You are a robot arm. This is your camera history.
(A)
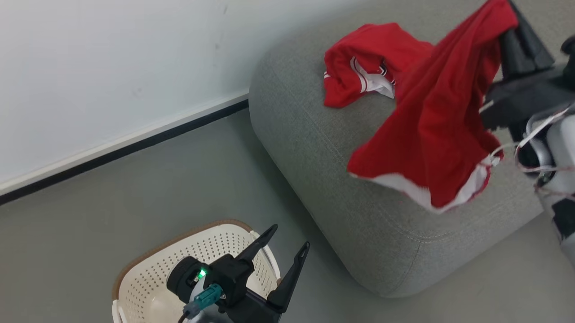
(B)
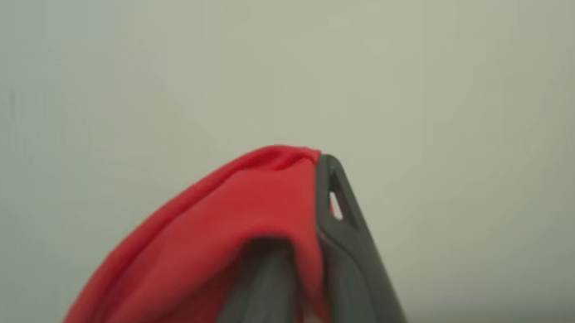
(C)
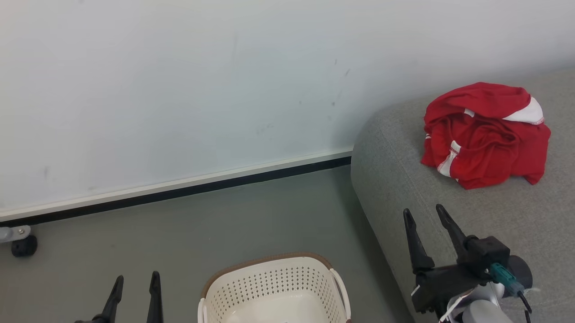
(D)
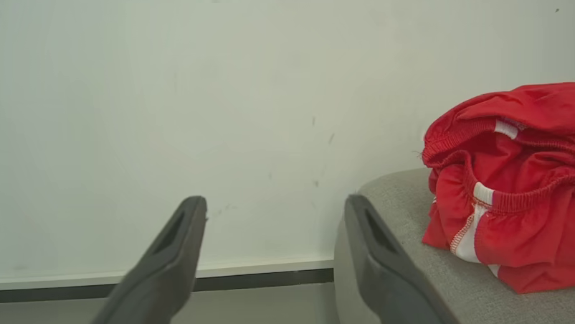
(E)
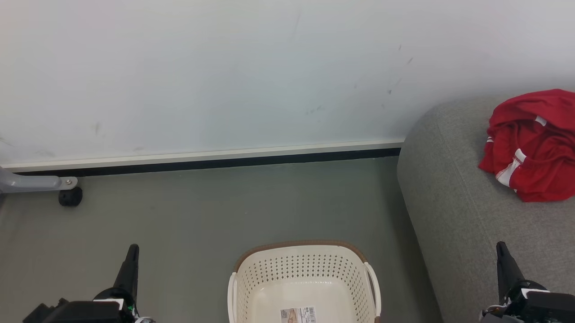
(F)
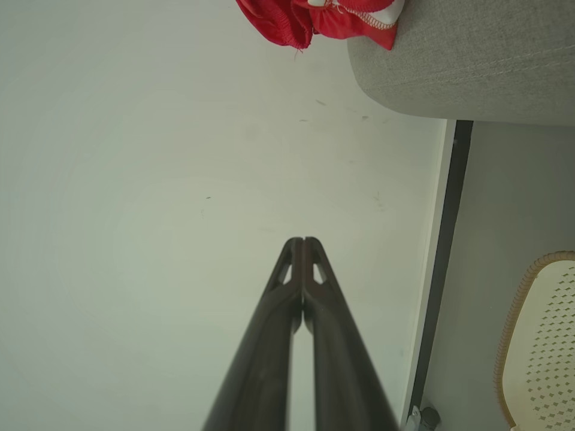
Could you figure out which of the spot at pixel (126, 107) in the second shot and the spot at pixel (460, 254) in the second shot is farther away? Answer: spot at pixel (460, 254) in the second shot
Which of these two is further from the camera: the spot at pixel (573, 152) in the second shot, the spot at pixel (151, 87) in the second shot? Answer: spot at pixel (573, 152) in the second shot
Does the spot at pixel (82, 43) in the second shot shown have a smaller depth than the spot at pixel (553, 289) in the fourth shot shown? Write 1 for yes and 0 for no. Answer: 0
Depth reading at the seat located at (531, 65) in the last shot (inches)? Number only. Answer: 6.0
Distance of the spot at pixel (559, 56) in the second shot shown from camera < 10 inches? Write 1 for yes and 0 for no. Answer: 0
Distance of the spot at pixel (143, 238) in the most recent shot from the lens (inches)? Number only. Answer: 26.3
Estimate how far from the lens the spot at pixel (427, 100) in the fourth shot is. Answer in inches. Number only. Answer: 24.1
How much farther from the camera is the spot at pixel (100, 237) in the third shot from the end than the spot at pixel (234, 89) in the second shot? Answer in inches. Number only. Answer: 5.2
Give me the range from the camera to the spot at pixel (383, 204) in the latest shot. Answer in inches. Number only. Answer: 25.7
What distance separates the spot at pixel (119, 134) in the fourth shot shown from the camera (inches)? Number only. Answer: 24.8
